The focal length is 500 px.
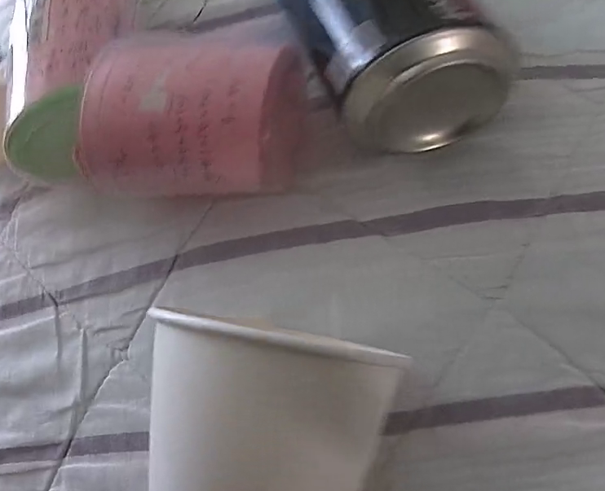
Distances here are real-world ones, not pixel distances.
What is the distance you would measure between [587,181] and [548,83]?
46 mm

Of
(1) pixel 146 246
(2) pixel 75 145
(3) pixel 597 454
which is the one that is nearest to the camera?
(3) pixel 597 454

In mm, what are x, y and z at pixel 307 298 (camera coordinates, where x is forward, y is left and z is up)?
(176, -2, -19)

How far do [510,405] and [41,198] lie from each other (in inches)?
8.79

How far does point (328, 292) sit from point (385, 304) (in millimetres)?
20

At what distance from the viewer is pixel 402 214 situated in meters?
0.177

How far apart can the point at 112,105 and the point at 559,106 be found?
162mm

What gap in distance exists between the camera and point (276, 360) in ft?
0.361

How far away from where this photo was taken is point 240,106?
0.151 metres

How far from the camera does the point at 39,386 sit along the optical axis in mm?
192

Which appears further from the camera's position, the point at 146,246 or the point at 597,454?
the point at 146,246

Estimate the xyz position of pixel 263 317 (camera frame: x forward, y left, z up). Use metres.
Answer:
(0.177, 0.014, -0.025)

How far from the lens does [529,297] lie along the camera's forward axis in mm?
157

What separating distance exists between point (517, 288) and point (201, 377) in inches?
4.24

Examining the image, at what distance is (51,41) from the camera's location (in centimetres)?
17.1

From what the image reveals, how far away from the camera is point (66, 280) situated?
20.6cm

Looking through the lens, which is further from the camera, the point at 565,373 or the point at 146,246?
the point at 146,246

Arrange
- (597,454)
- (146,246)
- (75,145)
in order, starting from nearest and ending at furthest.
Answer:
1. (597,454)
2. (75,145)
3. (146,246)

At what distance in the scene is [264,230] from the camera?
189mm

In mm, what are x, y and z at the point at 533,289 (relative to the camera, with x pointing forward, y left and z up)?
(157, -78, -11)

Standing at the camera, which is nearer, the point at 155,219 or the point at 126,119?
the point at 126,119

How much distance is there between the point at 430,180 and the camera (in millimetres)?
179

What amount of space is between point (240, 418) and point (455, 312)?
0.280 feet
